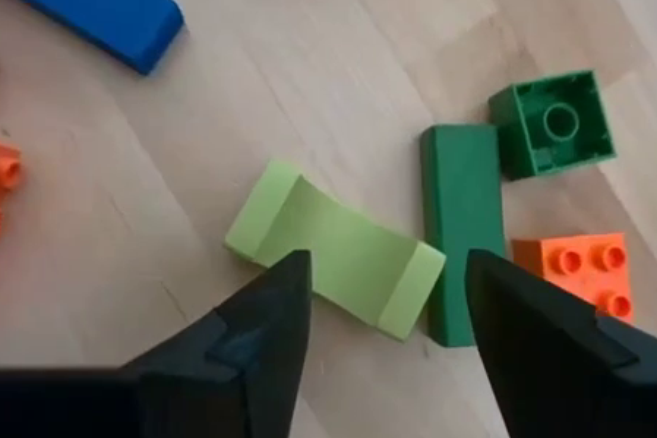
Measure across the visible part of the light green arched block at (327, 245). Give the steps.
True size ≈ 6.1 cm
Edge pixels: (247, 199), (425, 301)
Size in the image = √((425 − 247)² + (301 − 199)²) = 205 px
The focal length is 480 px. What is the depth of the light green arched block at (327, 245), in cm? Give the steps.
Distance from the camera = focal length × true size / size in the image = 480 × 6.1 / 205 = 14.3 cm
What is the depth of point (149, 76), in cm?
16.3
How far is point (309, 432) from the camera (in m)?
0.16
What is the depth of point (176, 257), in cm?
15.9
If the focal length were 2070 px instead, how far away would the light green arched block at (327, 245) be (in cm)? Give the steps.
Distance from the camera = focal length × true size / size in the image = 2070 × 6.1 / 205 = 61.6 cm
